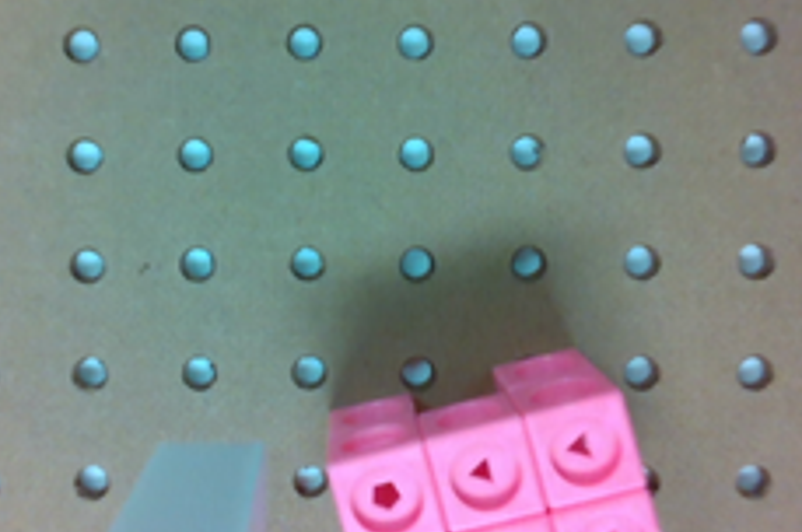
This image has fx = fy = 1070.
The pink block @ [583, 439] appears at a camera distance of 21.0 cm.
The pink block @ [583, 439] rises 4.0 cm from the table.
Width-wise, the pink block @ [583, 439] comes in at 1.9 cm.
